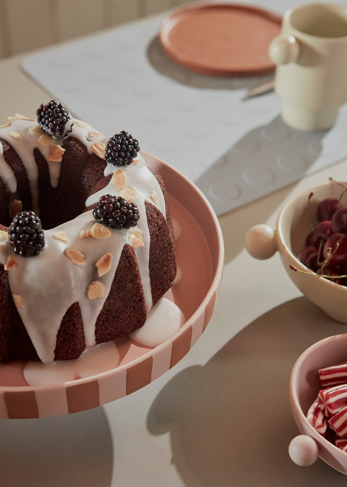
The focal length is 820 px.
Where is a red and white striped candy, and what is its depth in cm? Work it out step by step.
Pixel: (317, 418)
Opposite edges: (312, 403), (323, 436)
Apparent size = sqrt((323 - 312)**2 + (436 - 403)**2) = 35 px
Actual size ~ 2.0 cm
Distance from the camera = focal length * actual size / apparent size = 820 * 2.0 / 35 = 46.9 cm
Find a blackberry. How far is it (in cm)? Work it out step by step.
Pixel: (116, 212)
Opposite edges: (94, 208), (139, 218)
Apparent size = sqrt((139 - 94)**2 + (218 - 208)**2) = 46 px
Actual size ~ 2.6 cm
Distance from the camera = focal length * actual size / apparent size = 820 * 2.6 / 46 = 46.3 cm
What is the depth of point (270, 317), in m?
0.58
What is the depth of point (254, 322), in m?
0.57
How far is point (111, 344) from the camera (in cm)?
49.7
